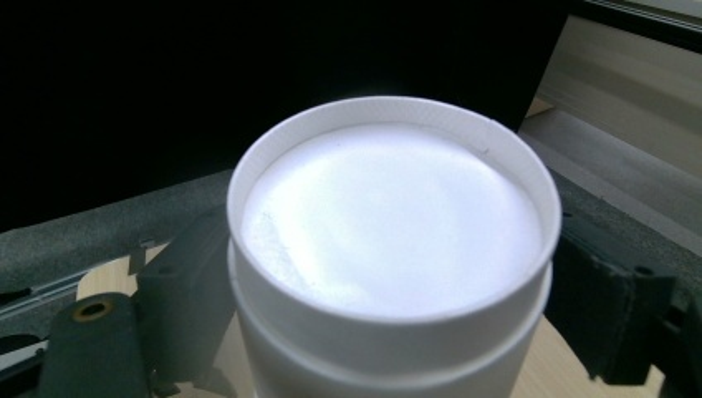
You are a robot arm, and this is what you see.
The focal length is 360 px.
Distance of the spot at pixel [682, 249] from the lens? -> The distance between the lens and the spot at pixel [682, 249] is 4ft.
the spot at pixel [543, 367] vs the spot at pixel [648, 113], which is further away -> Out of the spot at pixel [543, 367] and the spot at pixel [648, 113], the one further from the camera is the spot at pixel [648, 113].
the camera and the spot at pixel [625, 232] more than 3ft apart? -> Yes
